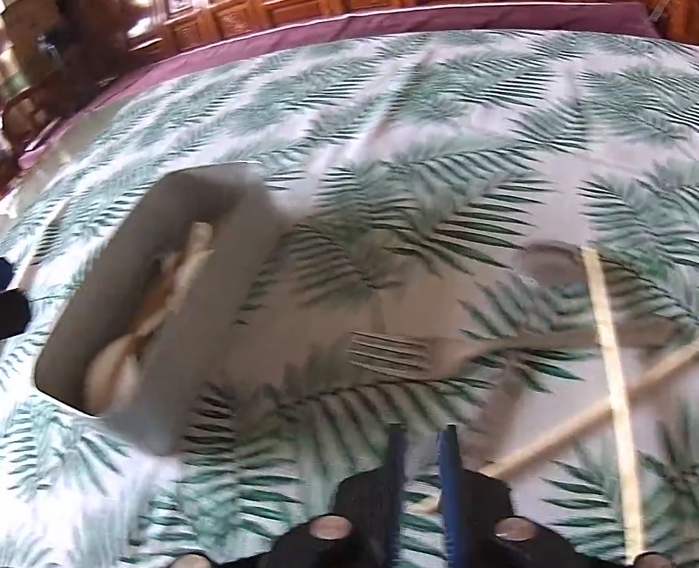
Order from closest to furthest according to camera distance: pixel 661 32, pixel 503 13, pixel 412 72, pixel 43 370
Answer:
pixel 43 370 < pixel 412 72 < pixel 661 32 < pixel 503 13

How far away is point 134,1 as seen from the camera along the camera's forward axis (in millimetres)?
1411

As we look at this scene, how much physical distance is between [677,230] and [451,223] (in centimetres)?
15.7

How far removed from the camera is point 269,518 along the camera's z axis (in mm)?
203

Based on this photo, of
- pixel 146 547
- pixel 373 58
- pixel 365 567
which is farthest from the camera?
pixel 373 58

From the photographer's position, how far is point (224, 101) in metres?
0.586

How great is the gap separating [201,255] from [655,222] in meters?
0.325

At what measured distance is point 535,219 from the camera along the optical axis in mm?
282

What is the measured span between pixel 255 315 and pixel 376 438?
123mm

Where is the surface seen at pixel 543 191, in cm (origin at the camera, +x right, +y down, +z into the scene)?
(13.5, -6.8, 29.8)

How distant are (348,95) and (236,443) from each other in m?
0.390

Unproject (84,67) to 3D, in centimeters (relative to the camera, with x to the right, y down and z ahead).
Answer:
(-116.5, -93.6, 154.2)

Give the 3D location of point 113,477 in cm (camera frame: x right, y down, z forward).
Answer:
(-15.6, 11.6, 24.4)

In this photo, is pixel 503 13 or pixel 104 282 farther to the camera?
pixel 503 13

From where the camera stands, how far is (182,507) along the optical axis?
0.718 ft

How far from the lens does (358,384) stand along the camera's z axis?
0.239 m

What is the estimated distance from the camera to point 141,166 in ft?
1.747

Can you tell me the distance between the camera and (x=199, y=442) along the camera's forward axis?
24.4cm

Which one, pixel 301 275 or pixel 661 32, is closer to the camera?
pixel 301 275

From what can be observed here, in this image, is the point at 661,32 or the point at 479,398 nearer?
the point at 479,398

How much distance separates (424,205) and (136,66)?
1801 millimetres

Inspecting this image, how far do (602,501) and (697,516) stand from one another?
0.160 ft

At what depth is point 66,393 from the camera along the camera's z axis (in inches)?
10.83
